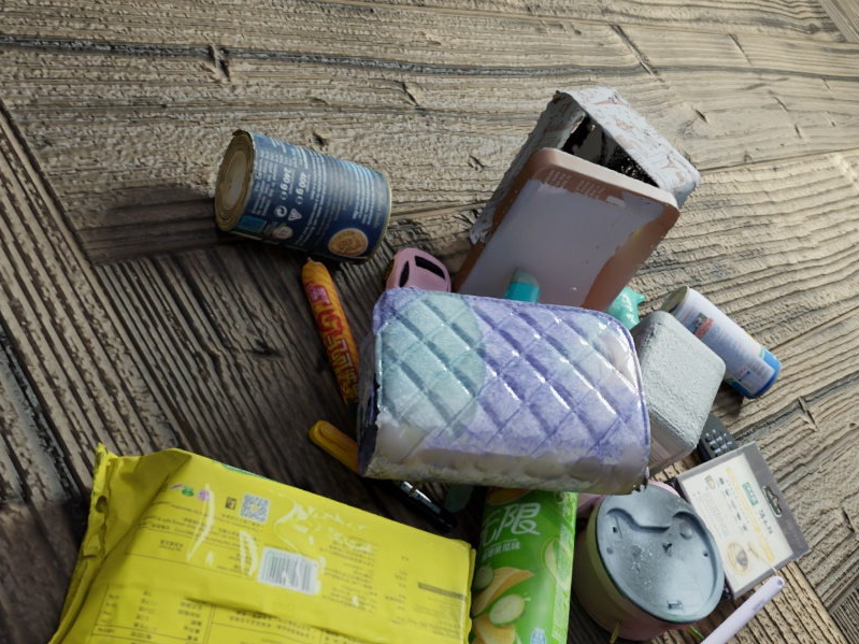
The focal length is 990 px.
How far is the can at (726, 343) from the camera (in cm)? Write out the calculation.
Endpoints: (667, 297), (772, 385)
Actual span ~ 14.2 cm
Apparent span = sqrt((772 - 667)**2 + (385 - 297)**2) = 137 px
Depth = focal length * actual span / apparent span = 990 * 14.2 / 137 = 102.6 cm
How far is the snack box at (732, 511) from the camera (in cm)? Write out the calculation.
Endpoints: (714, 458), (774, 574)
Actual span ~ 11.5 cm
Apparent span = sqrt((774 - 714)**2 + (574 - 458)**2) = 131 px
Depth = focal length * actual span / apparent span = 990 * 11.5 / 131 = 86.9 cm
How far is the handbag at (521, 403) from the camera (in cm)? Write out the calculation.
Endpoints: (359, 384), (647, 406)
Actual span ~ 19.8 cm
Apparent span = sqrt((647 - 359)**2 + (406 - 384)**2) = 289 px
Depth = focal length * actual span / apparent span = 990 * 19.8 / 289 = 67.8 cm
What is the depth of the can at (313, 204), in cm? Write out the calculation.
Endpoints: (217, 177), (388, 219)
Actual span ~ 13.1 cm
Apparent span = sqrt((388 - 217)**2 + (219 - 177)**2) = 176 px
Depth = focal length * actual span / apparent span = 990 * 13.1 / 176 = 73.7 cm
